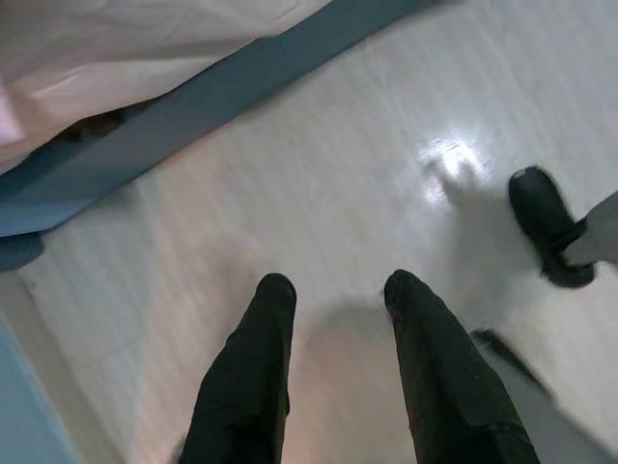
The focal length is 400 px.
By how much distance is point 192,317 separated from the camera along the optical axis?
66.9 cm

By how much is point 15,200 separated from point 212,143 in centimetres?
28.3

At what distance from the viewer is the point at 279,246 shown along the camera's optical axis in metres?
0.64

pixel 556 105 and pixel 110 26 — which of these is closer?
pixel 110 26

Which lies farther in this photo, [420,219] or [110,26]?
[420,219]

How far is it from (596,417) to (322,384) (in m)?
0.41

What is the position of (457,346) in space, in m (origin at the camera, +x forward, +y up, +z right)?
(0.071, -0.021, 0.027)

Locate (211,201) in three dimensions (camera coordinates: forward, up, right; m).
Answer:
(0.658, 0.051, -0.163)

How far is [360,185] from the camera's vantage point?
2.035ft

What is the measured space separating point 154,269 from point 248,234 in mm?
180

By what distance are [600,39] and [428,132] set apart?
272mm

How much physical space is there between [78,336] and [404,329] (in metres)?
0.77

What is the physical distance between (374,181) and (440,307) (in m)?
0.55

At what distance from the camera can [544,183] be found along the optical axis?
0.56 metres

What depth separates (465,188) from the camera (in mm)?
598

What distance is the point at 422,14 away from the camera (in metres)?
0.60

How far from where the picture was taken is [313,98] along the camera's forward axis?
62.6 cm

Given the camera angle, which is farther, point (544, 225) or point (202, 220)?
point (202, 220)

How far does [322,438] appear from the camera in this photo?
645 mm

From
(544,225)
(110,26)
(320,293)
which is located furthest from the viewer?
(320,293)

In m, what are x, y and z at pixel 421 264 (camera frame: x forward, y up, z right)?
(0.609, -0.049, 0.172)

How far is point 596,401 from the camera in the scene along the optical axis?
0.59 meters

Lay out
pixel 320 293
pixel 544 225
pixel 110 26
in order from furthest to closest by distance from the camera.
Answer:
pixel 320 293, pixel 544 225, pixel 110 26
